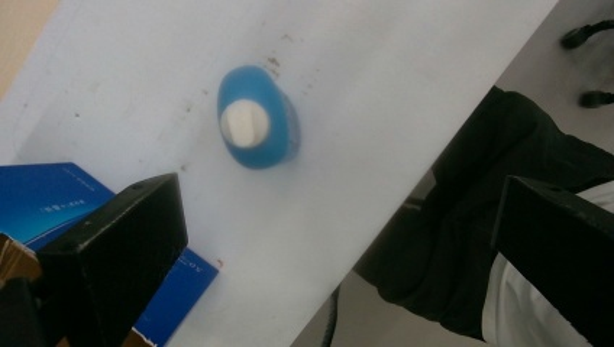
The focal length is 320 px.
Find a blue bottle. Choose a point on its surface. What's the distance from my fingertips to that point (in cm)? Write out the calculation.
Where the fingertips would meet: at (333, 194), depth ≈ 11.4 cm
Blue bottle: at (257, 116), depth ≈ 21.2 cm
Forward = object depth - fingertip depth = 21.2 - 11.4 = 9.8 cm
Right of the fingertips ≈ -4.3 cm
Down from the fingertips ≈ -4.6 cm
Total distance = sqrt(forward^2 + right^2 + down^2) = sqrt(9.8^2 + (-4.3)^2 + (-4.6)^2) = 11.6 cm
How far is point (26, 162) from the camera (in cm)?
41.8
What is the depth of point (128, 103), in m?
0.406
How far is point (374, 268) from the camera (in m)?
0.542
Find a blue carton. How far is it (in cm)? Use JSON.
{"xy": [52, 193], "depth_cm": 34.1}
